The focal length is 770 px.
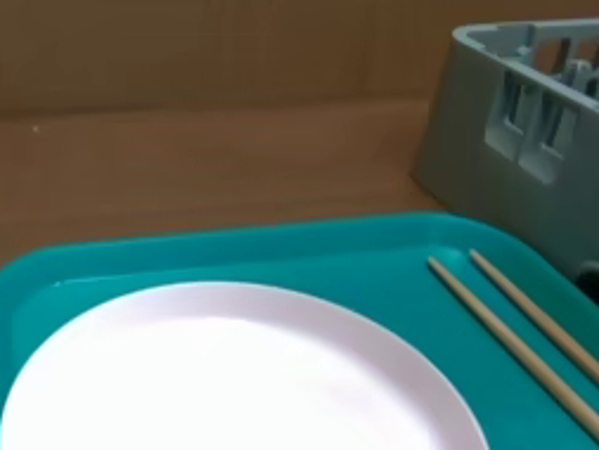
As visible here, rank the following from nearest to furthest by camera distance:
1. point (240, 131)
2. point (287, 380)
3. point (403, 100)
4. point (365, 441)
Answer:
point (365, 441)
point (287, 380)
point (240, 131)
point (403, 100)

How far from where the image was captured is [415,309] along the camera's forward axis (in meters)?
0.424

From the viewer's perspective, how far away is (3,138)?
544 mm

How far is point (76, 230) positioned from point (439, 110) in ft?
0.826

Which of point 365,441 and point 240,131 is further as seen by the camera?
point 240,131

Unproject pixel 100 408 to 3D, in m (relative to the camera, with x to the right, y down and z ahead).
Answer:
(-0.083, 0.077, 0.315)

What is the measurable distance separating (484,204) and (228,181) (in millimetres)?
160

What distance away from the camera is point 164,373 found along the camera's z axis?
342 millimetres

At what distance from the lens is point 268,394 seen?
1.123ft

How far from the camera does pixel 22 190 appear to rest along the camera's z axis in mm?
483

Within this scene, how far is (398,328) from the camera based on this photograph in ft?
1.338

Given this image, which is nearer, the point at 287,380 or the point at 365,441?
the point at 365,441

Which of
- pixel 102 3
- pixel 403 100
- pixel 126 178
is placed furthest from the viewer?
pixel 403 100

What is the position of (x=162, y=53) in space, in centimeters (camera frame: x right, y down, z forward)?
(-10.8, -13.5, 59.7)

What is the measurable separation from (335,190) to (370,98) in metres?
0.176

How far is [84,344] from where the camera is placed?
0.332 metres

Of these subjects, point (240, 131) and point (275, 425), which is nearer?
point (275, 425)

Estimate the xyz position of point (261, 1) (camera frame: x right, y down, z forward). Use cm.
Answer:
(-3.1, -17.5, 60.5)

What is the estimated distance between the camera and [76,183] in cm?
49.8

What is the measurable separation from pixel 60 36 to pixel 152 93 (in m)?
0.088

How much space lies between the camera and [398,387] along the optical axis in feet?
1.139

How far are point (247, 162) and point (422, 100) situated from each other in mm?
208

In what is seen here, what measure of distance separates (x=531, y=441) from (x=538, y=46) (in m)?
0.300
